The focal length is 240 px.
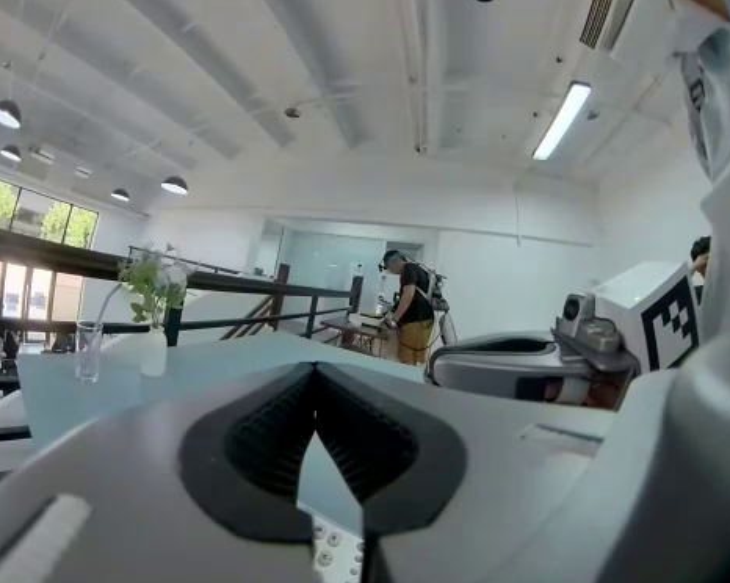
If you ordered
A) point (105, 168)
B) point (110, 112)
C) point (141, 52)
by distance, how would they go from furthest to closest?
point (105, 168) > point (110, 112) > point (141, 52)

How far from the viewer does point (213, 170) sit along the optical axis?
4.062 metres

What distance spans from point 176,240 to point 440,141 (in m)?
5.744

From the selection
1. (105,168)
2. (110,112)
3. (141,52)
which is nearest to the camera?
(141,52)

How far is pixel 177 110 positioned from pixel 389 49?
351.1cm

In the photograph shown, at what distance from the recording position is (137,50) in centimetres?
113.8

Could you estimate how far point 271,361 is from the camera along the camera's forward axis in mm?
825

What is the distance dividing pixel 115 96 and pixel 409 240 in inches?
228.51

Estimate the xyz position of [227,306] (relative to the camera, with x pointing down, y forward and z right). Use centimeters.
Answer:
(24.2, 268.9, -170.2)

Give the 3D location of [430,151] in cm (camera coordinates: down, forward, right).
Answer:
(-201.7, 316.3, 104.9)

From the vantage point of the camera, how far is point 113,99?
5.314 ft

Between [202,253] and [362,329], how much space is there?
4010 millimetres

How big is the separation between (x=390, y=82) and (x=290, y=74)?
4.270ft

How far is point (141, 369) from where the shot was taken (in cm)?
42.4

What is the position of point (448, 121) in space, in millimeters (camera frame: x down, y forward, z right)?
(-2170, 2661, 1225)

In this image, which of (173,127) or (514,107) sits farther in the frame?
(173,127)

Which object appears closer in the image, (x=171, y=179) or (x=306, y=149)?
(x=171, y=179)

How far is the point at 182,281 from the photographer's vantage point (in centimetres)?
45.3

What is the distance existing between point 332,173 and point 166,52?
3148 mm

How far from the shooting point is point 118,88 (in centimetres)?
148.9

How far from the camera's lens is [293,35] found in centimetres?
146.7

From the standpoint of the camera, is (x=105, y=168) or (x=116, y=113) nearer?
(x=116, y=113)

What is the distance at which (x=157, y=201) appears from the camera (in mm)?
4354
